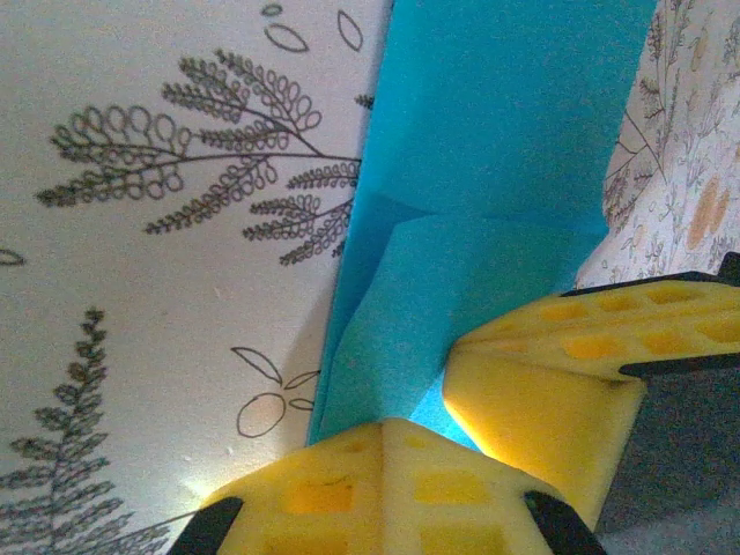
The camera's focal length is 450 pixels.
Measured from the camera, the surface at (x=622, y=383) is 0.072 m away.
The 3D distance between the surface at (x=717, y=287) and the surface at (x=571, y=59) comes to 0.061 m.
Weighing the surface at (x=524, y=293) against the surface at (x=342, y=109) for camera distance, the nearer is the surface at (x=342, y=109).
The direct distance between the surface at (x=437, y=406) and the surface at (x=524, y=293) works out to 0.036 m.
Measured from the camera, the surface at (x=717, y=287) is 0.102 m away.
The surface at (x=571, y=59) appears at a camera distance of 0.100 m.
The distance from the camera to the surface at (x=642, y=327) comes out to 0.088 m.
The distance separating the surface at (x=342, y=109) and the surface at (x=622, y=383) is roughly 0.061 m.
